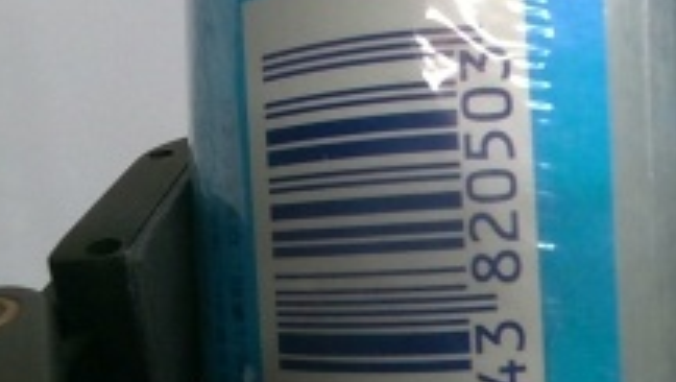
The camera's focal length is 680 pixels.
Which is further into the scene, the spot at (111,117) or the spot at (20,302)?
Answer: the spot at (111,117)
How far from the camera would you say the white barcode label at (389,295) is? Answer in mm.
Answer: ~68 mm
